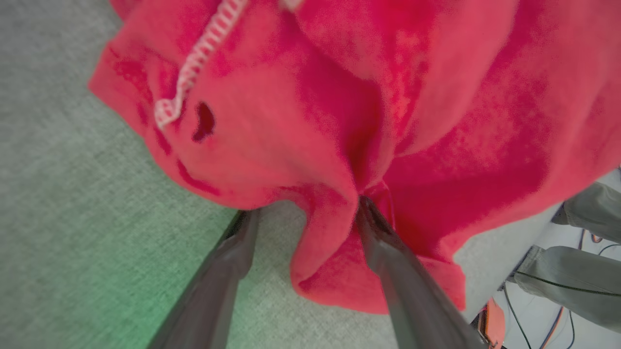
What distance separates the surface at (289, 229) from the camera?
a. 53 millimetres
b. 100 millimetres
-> b. 100 millimetres
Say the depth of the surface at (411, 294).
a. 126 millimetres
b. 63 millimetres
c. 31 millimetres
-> b. 63 millimetres
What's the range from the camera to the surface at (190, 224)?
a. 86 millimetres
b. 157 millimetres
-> a. 86 millimetres
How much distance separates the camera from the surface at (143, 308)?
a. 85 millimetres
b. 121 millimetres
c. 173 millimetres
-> a. 85 millimetres
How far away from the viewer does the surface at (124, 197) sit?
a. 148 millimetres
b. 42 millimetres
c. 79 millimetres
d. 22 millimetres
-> c. 79 millimetres
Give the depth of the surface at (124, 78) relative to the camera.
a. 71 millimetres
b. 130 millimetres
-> a. 71 millimetres
